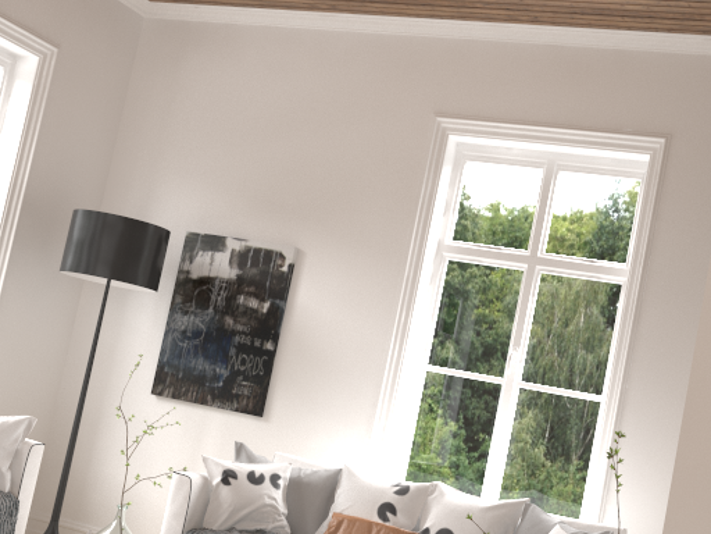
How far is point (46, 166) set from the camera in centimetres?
668

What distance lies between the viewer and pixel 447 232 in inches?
252

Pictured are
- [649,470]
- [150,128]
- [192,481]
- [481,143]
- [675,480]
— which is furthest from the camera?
[150,128]

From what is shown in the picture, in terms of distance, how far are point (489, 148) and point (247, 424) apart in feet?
6.30

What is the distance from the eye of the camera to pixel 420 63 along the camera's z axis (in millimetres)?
6455

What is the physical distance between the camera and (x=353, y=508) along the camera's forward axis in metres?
5.34

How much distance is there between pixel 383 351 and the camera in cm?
623

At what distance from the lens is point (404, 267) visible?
626 cm

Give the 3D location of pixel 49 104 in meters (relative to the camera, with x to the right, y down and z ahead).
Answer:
(-1.61, -0.85, 6.63)

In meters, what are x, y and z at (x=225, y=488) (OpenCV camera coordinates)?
(-0.56, 0.95, 5.31)

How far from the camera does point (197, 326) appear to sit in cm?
667

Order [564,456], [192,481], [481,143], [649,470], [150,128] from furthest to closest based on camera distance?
[150,128] > [481,143] > [564,456] > [649,470] > [192,481]

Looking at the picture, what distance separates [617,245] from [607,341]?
1.58 ft

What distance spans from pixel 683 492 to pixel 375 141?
438cm

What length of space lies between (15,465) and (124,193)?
216cm

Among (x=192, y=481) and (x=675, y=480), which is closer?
(x=675, y=480)

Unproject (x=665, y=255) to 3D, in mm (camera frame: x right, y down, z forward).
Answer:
(1461, -56, 5726)

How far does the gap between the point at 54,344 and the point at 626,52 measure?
11.4ft

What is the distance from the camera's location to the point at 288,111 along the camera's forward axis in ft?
22.1

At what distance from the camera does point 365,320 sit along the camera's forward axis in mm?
6306

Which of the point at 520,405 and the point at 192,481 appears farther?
the point at 520,405

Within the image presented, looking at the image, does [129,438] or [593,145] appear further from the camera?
[129,438]

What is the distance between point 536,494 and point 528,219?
1388 millimetres
